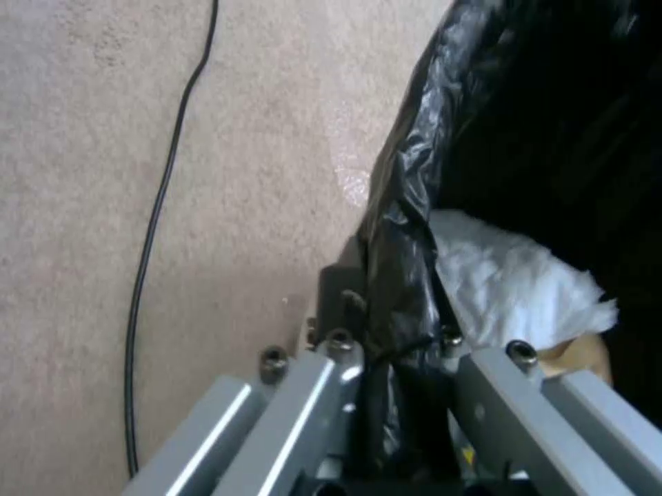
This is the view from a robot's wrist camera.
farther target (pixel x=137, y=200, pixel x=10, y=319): pixel x=137, y=200
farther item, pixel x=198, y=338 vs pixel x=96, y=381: pixel x=198, y=338
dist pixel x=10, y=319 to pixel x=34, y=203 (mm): 80
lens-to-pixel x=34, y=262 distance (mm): 289
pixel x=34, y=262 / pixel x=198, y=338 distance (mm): 148
